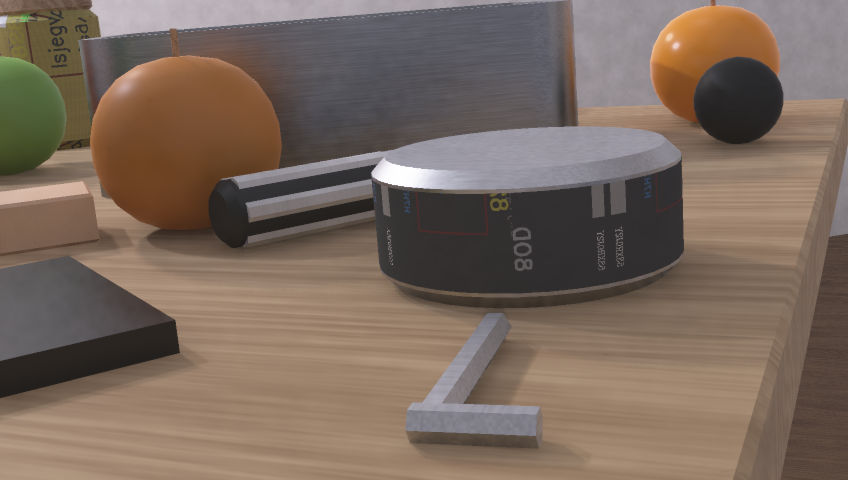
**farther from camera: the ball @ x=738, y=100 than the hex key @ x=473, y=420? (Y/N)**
Y.

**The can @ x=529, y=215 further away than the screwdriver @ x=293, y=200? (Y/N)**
N.

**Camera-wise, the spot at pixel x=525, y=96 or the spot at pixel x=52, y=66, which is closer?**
The spot at pixel x=525, y=96.

